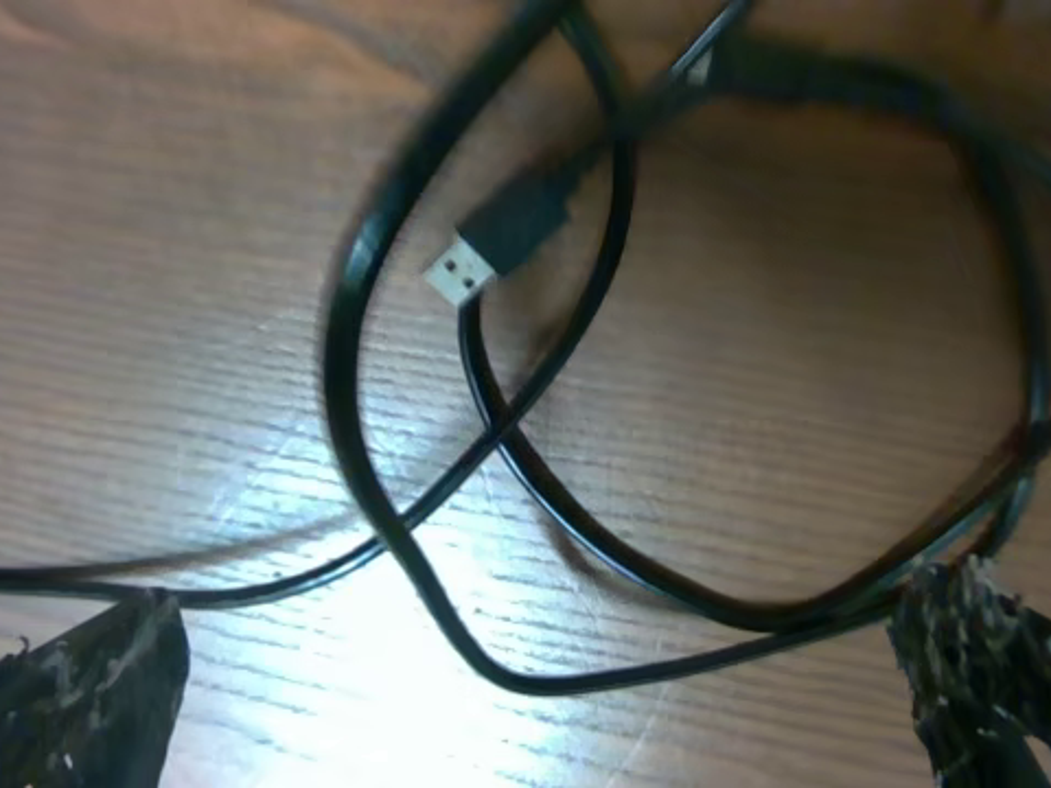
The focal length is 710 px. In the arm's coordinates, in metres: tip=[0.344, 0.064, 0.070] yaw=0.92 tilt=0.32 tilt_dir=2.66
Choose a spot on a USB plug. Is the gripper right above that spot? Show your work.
USB plug: pixel (487, 246)
Going straight down, the gripper lands at: (541, 493)
Error right in the picture ≈ -0.012 m
Error up in the picture ≈ 0.059 m
Picture right, in the arm's axes = (cos(yaw), sin(yaw)) = (cos(0.92), sin(0.92)) = (0.606, 0.796)
Picture up, in the arm's axes = (-sin(yaw), cos(yaw)) = (-0.796, 0.606)
Move = error right * picture right + error up * picture up = -0.012 * (0.606, 0.796) + 0.059 * (-0.796, 0.606) = (-0.054, 0.026) m
Goal = tip + move = (0.344, 0.064) + (-0.054, 0.026) = (0.290, 0.090) m
Distance to move = sqrt((-0.054)^2 + 0.026^2) = 0.060 m
Lined up (within 0.02 m)? 0.060 >= 0.02, so no
